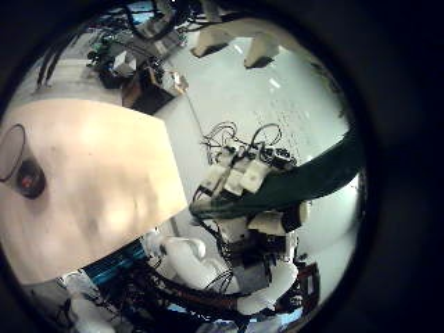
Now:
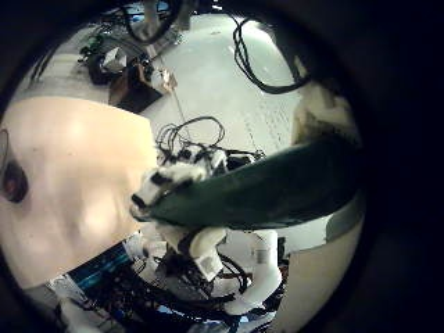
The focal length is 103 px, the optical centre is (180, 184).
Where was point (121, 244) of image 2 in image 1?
[138, 241]
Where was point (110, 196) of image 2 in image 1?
[130, 194]
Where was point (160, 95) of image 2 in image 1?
[172, 96]
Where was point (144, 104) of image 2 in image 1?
[158, 106]
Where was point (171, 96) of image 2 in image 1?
[183, 97]
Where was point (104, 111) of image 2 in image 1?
[120, 112]
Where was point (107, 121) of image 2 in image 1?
[125, 123]
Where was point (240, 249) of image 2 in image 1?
hidden
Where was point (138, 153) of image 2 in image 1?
[155, 153]
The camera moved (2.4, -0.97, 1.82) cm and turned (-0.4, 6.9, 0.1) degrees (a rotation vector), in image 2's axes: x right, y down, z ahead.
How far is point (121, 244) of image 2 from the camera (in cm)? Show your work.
Match in image 1: (138, 241)
Lens distortion: too large to triangulate
Depth ≈ 43.6 cm
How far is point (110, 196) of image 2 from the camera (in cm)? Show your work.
Match in image 1: (130, 194)
Lens distortion: too large to triangulate
Depth ≈ 42.0 cm
